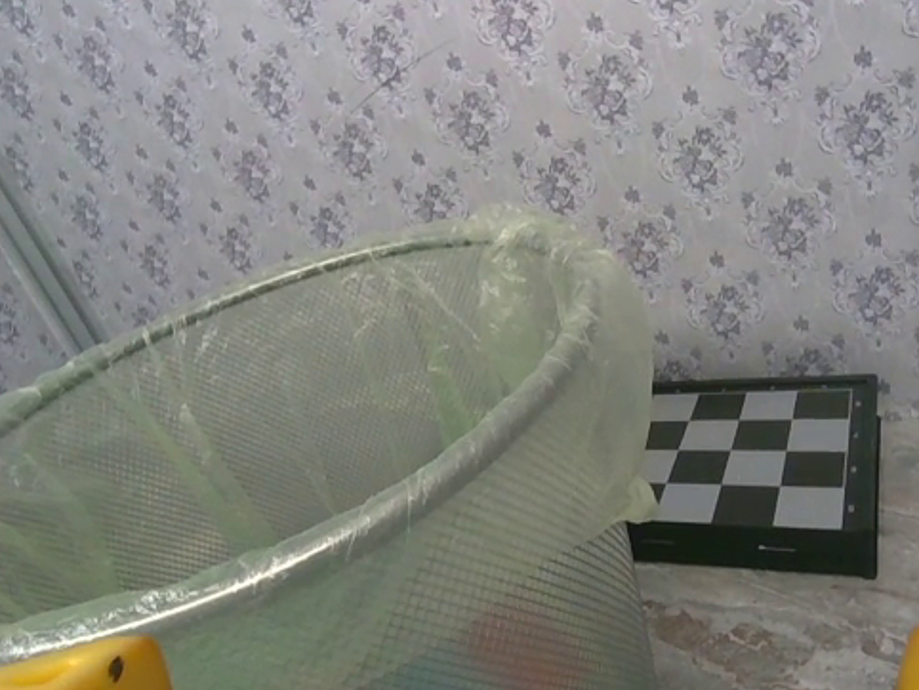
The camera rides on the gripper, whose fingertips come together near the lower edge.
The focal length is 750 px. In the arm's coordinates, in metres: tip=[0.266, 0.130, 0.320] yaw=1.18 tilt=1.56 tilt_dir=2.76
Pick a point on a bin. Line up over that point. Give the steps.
Bin: at (347, 481)
Going straight down, the gripper lands: below the picture
Gap right in the picture ≈ -0.146 m
Gap up in the picture ≈ 0.291 m
Picture right, in the arm's axes = (cos(yaw), sin(yaw)) = (cos(1.18), sin(1.18)) = (0.381, 0.925)
Picture up, in the arm's axes = (-sin(yaw), cos(yaw)) = (-0.925, 0.381)
Move = gap right × picture right + gap up × picture up = -0.146 × (0.381, 0.925) + 0.291 × (-0.925, 0.381) = (-0.325, -0.024) m
Target = tip + move = (0.266, 0.130) + (-0.325, -0.024) = (-0.059, 0.106) m
Length of the move = √((-0.325)² + (-0.024)²) = 0.326 m
Lined up before moving (within 0.02 m)? 0.326 ≥ 0.02, so no
